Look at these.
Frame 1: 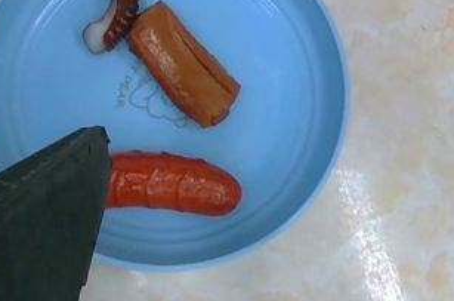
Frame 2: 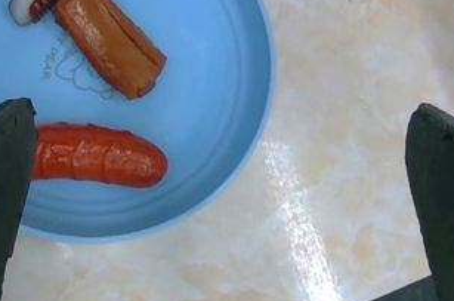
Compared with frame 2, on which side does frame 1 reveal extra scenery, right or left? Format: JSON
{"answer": "left"}
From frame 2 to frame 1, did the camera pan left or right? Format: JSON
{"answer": "left"}
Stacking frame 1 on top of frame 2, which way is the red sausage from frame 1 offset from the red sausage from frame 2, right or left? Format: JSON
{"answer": "right"}
